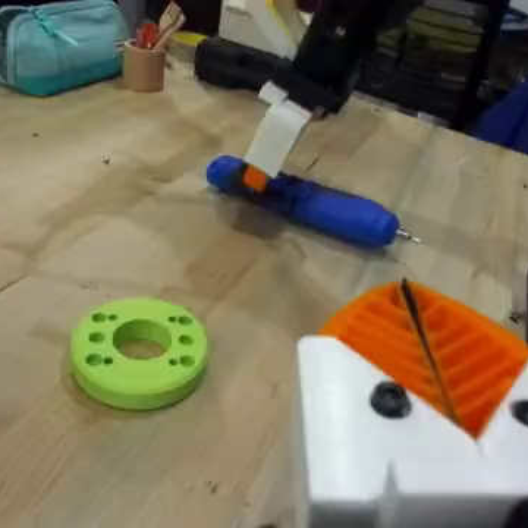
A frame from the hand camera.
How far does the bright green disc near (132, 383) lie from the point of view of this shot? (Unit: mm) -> 320
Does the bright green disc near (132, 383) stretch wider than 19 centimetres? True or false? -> False
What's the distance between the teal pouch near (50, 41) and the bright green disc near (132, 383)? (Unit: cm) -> 53.1
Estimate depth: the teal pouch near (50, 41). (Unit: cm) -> 66.7
